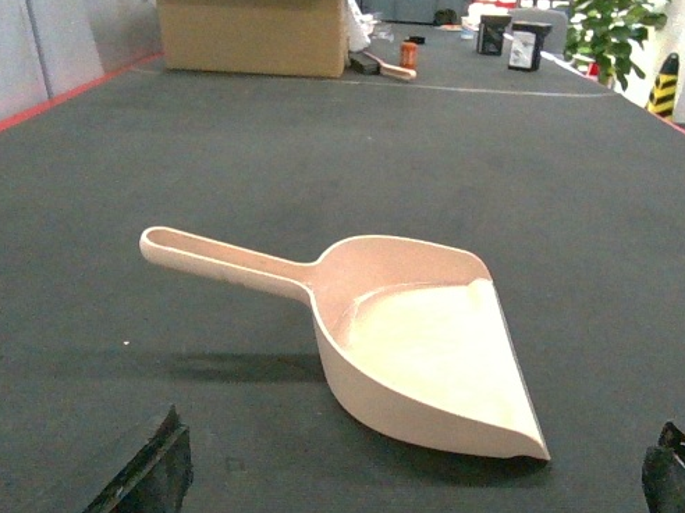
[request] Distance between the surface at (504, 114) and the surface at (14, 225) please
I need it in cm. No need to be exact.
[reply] 95 cm.
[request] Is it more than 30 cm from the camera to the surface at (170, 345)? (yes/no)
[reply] Yes.
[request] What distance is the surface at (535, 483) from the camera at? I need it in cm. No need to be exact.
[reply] 33 cm.
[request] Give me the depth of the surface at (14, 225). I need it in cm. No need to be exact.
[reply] 66 cm.
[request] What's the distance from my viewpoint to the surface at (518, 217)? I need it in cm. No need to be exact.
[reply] 71 cm.
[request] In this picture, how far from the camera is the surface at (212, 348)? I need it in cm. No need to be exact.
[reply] 45 cm.
